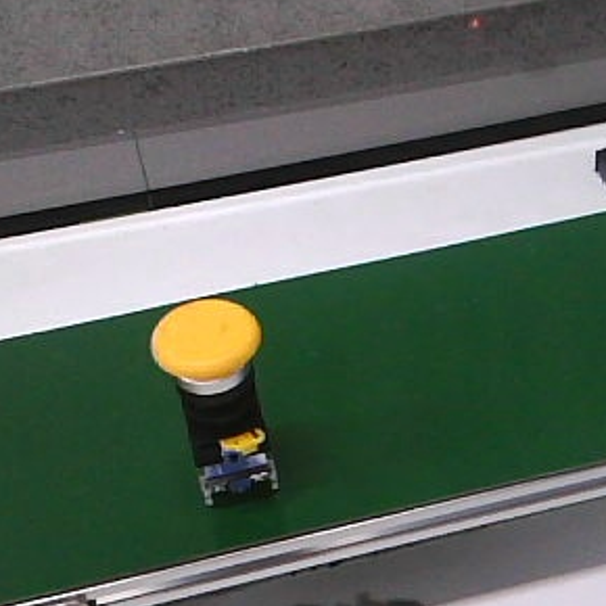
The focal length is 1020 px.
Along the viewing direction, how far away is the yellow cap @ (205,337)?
around 34.8 centimeters
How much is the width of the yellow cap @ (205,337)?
around 3.7 centimeters
